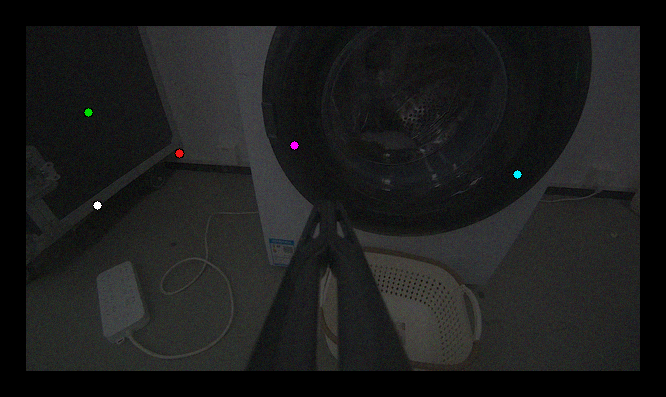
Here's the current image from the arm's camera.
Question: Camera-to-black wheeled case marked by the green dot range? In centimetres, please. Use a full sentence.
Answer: The depth of the black wheeled case marked by the green dot is 68.9 centimetres.

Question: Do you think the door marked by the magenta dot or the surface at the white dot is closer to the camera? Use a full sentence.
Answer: In this photo, of the door marked by the magenta dot and the surface at the white dot, the one closer to the camera is the door marked by the magenta dot.

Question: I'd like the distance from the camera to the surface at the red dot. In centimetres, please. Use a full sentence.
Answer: The surface at the red dot appears at a camera distance of 118.2 centimetres.

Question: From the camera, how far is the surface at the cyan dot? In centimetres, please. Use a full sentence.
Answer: In camera coordinates, the surface at the cyan dot has a depth of 38.7 centimetres.

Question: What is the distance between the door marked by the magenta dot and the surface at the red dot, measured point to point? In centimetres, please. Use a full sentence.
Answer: The door marked by the magenta dot and the surface at the red dot sit about 103.2 centimetres from each other.

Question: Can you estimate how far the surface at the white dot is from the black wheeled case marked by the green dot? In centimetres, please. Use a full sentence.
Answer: Measured point to point, the black wheeled case marked by the green dot and the surface at the white dot are 30.0 centimetres apart.

